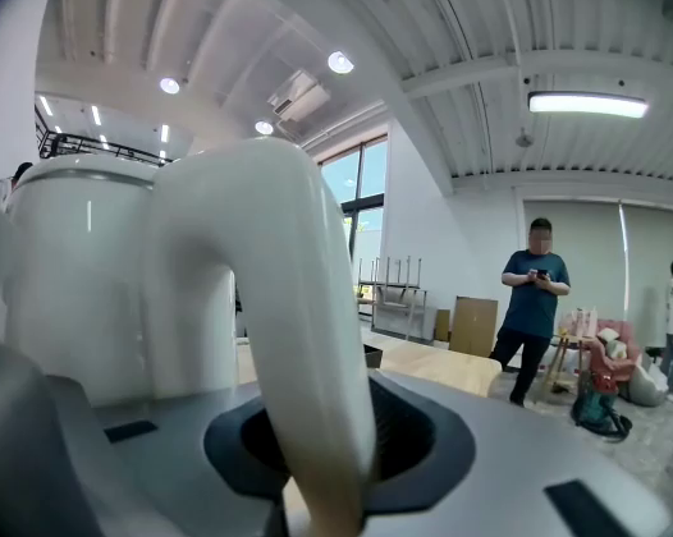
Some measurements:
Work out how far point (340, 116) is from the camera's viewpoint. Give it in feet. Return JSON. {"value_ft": 14.4}
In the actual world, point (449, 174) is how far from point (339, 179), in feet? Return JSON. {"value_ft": 10.6}
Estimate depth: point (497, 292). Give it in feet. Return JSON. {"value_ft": 7.6}
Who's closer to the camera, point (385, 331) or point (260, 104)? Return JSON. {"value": "point (385, 331)"}
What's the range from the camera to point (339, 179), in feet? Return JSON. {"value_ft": 17.1}
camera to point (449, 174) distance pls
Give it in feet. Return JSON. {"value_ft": 8.7}
